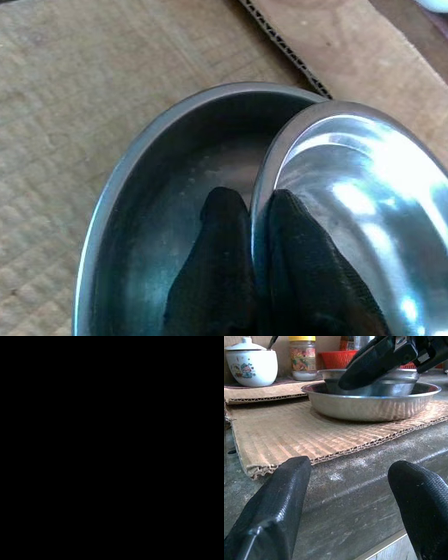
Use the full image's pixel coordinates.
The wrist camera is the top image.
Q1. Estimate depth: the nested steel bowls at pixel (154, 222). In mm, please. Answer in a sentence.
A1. The nested steel bowls at pixel (154, 222) is at a depth of 125 millimetres.

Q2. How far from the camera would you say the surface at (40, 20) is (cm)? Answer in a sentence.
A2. Looking through the camera, the surface at (40, 20) is about 13.4 centimetres away.

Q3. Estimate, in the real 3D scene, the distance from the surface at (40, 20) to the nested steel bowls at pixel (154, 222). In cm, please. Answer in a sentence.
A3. The distance from the surface at (40, 20) to the nested steel bowls at pixel (154, 222) is 8.8 centimetres.

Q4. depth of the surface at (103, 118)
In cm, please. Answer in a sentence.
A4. Looking through the camera, the surface at (103, 118) is about 13.1 centimetres away.

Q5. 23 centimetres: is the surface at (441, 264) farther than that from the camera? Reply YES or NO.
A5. NO

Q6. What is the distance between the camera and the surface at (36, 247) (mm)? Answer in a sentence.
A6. The range from the camera to the surface at (36, 247) is 104 millimetres.

